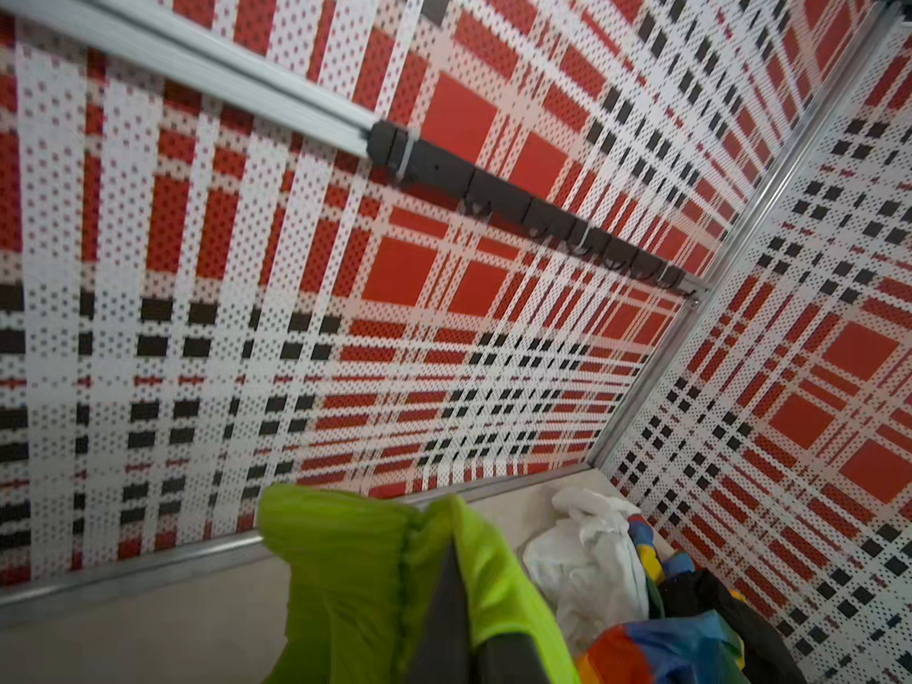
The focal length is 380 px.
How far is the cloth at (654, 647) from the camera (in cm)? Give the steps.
True span ≈ 17.2 cm
Endpoints: (590, 647), (741, 647)
Span in pixels = 741 - 590 = 151 px
Distance = focal length * true span / span in pixels = 380 * 17.2 / 151 = 43.3 cm
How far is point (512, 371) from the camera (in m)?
0.640
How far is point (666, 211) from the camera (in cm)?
60.6
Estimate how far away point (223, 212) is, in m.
0.295
